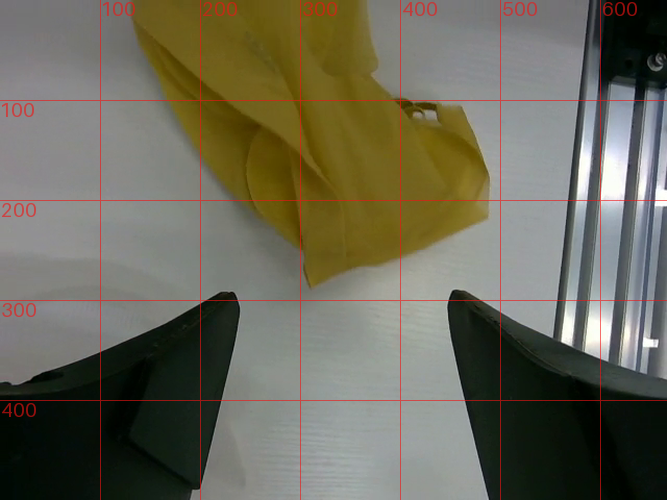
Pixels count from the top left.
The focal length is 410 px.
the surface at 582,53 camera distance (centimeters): 30.9
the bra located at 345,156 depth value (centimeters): 23.8
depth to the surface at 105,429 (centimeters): 6.8
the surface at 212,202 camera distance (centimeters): 28.0
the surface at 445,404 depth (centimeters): 29.1
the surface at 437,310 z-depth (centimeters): 29.2
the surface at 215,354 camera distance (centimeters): 12.3
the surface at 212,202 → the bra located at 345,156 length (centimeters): 10.2
